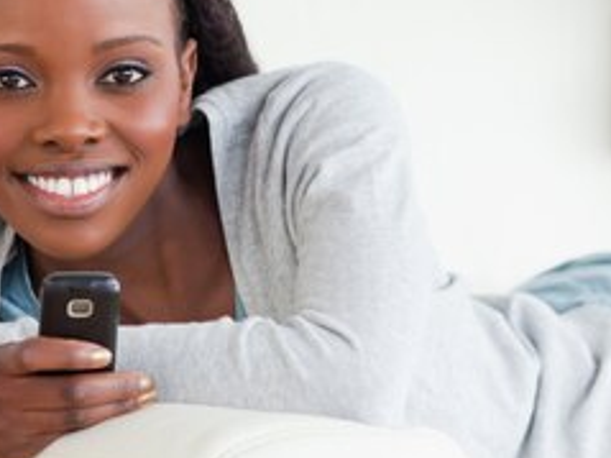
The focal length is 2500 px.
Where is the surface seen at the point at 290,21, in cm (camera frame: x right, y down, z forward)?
(-1, -19, 229)

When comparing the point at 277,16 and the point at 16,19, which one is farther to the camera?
the point at 277,16

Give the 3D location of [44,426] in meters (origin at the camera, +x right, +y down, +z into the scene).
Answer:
(-0.14, 0.11, 1.41)

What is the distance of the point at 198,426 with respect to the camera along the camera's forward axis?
136 centimetres

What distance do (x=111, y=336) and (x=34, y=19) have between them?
0.32 m

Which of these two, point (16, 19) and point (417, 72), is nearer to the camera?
point (16, 19)

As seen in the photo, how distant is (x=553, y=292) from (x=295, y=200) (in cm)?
47

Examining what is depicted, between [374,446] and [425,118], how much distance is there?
100 centimetres

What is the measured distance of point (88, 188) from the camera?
1.69 meters

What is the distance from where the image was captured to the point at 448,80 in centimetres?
237

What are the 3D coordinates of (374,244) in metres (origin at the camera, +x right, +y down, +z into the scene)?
(0.05, 0.01, 1.65)

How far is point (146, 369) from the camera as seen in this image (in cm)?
157

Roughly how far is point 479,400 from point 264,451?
0.54m

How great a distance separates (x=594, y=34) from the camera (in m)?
2.50

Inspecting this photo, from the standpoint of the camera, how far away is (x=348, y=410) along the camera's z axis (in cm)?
157

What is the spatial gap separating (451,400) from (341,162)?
22 centimetres

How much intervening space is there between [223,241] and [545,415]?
0.28m

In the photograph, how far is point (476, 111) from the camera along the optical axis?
237 cm

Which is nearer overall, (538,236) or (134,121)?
(134,121)

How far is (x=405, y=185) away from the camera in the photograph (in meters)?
1.72

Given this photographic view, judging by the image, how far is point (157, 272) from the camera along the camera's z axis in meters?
1.84
